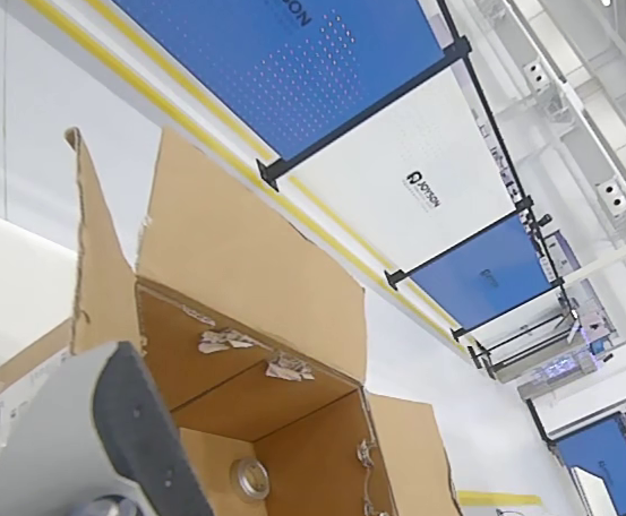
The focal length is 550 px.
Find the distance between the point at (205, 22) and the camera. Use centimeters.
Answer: 236.8cm
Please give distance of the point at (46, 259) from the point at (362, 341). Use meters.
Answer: 0.322m
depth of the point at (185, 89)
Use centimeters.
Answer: 265.0cm
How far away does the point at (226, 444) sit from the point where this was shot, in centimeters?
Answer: 59.8cm
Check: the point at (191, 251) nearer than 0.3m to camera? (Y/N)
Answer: N
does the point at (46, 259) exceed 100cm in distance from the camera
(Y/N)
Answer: N
